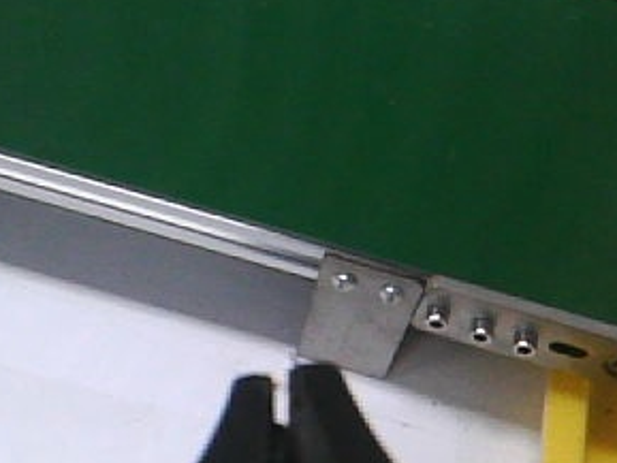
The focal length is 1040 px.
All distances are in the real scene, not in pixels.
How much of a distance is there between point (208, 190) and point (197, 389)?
0.081 metres

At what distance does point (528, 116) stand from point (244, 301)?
0.126 metres

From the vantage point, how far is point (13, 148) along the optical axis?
0.337m

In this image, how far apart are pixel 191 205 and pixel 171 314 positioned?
0.071 metres

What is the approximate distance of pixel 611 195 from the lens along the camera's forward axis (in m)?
0.356

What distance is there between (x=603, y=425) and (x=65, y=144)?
0.215 metres

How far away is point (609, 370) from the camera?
33.8 centimetres

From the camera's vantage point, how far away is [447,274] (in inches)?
13.04

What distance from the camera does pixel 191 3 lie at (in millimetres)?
380

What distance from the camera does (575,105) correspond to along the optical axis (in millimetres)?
376

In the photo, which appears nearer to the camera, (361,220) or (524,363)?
(361,220)

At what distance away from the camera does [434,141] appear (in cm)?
35.9

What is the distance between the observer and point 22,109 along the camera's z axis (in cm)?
34.5

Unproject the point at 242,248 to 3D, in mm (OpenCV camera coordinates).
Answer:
(-22, 6, 341)

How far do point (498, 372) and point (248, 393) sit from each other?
0.982 feet

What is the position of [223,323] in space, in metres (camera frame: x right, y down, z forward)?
(-0.032, 0.034, 0.393)

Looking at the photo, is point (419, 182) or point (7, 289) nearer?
point (419, 182)

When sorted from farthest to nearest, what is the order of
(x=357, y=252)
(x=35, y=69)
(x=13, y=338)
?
(x=13, y=338), (x=35, y=69), (x=357, y=252)

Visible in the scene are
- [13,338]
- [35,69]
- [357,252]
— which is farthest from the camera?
[13,338]

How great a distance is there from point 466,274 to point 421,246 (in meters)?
0.017

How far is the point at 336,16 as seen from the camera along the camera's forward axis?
386mm

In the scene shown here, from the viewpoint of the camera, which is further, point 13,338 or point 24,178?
point 13,338

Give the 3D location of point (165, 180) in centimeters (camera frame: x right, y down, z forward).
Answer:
(-4.6, -1.7, 33.7)
